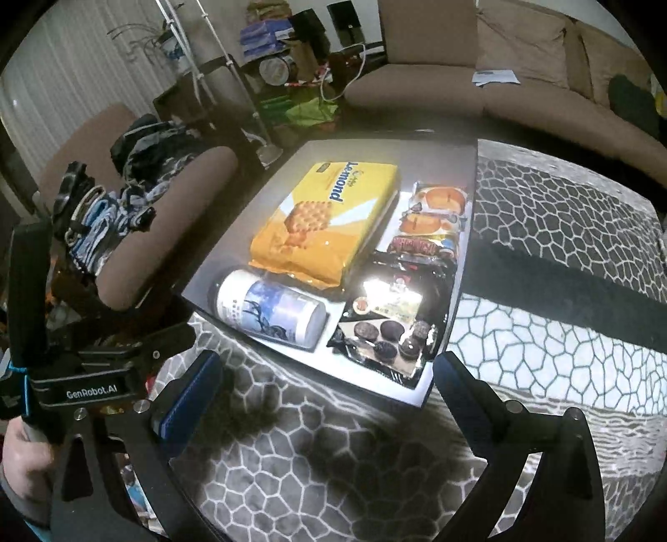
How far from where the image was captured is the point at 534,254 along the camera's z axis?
270mm

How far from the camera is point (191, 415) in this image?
0.251 feet

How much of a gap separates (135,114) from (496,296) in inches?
65.03

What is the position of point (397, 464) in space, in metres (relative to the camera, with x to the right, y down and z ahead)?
(0.069, 0.186, 0.196)

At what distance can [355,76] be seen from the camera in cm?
96.0

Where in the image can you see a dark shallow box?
(465, 267)

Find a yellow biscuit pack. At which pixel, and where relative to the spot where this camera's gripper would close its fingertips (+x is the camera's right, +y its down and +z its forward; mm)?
(325, 221), offset (-3, -106, 193)

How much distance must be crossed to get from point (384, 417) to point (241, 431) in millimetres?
171

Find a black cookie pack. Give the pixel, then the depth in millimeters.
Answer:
[392, 317], 259 millimeters

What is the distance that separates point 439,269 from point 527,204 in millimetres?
228

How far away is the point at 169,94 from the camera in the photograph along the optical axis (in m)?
0.90

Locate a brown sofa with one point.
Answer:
[521,84]

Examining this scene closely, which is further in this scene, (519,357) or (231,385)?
(231,385)

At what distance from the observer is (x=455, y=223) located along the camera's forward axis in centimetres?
29.8

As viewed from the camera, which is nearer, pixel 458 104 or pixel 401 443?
pixel 401 443

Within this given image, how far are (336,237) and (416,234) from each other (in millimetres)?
101

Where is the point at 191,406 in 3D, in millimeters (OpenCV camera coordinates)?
(-51, 49, 77)

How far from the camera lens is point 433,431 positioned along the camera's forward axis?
205mm

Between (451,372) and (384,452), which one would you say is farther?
(384,452)

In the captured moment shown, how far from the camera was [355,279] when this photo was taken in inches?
12.81

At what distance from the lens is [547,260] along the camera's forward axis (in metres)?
0.26
